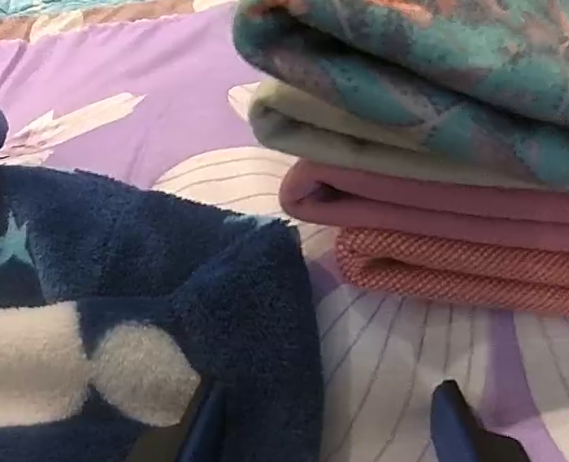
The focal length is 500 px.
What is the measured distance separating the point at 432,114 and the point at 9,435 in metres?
0.112

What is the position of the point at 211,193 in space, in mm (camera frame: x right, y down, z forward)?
(-25, -13, 168)

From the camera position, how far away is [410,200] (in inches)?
4.53

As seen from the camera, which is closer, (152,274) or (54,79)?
(152,274)

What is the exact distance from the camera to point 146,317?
10.9cm

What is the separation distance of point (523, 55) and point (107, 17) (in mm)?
541

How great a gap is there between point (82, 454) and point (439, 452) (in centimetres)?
7.5

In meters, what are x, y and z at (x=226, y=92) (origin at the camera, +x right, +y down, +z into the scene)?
(-0.031, -0.072, 0.253)

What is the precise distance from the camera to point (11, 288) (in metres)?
0.124

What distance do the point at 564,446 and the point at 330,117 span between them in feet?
0.292

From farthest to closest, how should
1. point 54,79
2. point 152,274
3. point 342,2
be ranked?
point 54,79
point 152,274
point 342,2

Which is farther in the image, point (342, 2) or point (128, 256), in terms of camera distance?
point (128, 256)

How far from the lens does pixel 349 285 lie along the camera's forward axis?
129mm

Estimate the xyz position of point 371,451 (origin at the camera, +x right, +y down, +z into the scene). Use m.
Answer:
(0.018, 0.046, 0.096)

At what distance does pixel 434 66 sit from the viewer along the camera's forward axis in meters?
0.084

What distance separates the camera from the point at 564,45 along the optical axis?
97 millimetres

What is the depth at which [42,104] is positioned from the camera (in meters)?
0.412

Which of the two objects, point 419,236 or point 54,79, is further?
point 54,79

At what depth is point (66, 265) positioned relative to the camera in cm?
12.3

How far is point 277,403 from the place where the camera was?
0.329 ft

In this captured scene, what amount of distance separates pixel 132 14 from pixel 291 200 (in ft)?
1.602

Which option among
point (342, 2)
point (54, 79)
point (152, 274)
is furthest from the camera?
point (54, 79)
